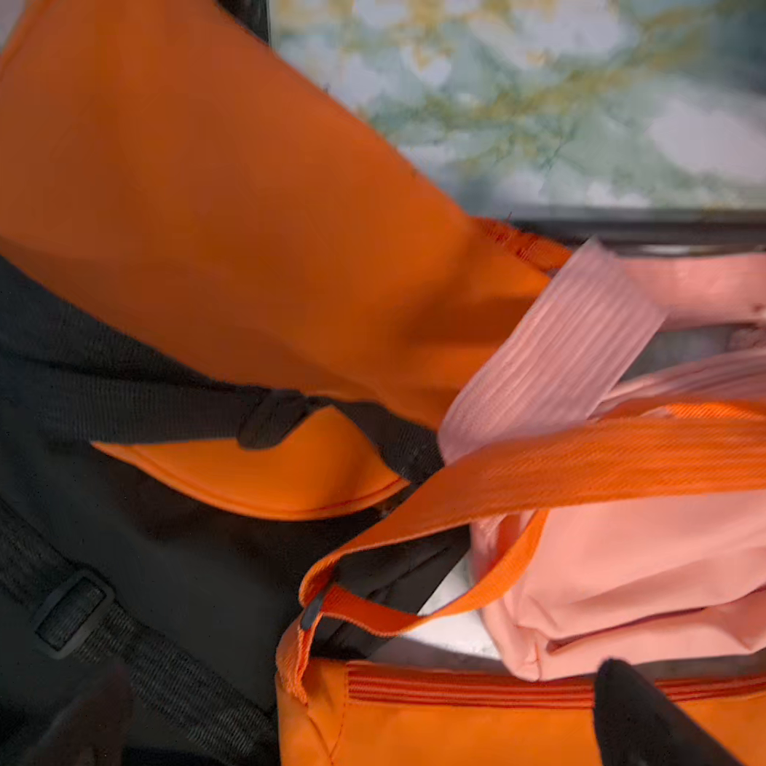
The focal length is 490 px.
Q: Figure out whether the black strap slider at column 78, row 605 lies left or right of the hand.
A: Left
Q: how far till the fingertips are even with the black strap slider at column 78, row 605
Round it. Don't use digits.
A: Nine centimetres
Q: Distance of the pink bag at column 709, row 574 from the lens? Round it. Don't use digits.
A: Twenty-six centimetres
